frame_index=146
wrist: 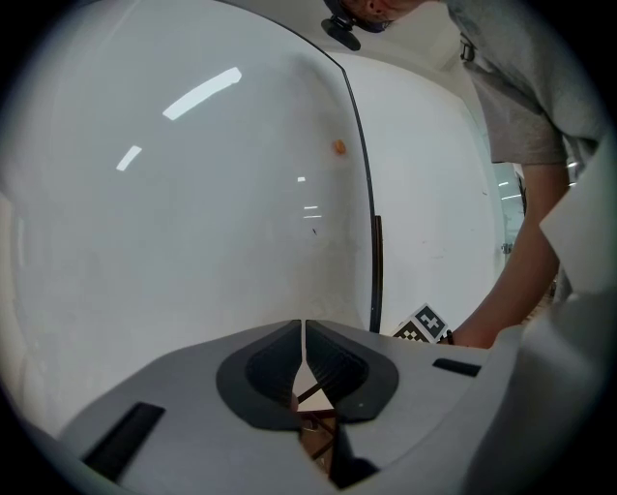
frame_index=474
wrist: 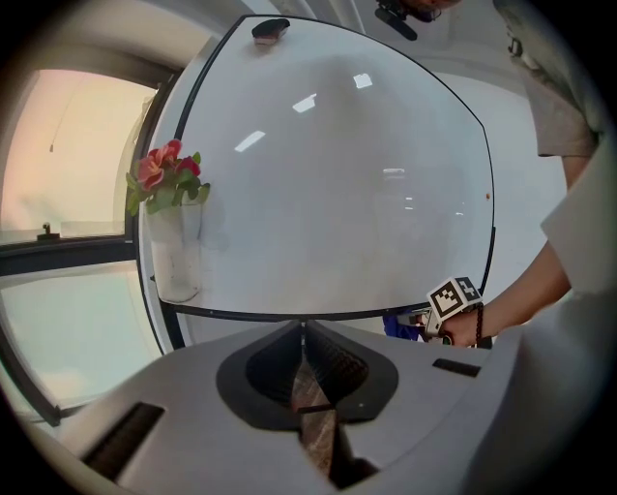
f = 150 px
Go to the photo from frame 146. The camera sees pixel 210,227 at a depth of 11.9 centimetres.
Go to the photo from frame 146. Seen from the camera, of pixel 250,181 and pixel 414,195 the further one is pixel 414,195.
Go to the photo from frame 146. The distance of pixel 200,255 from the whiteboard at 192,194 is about 5.6 centimetres.
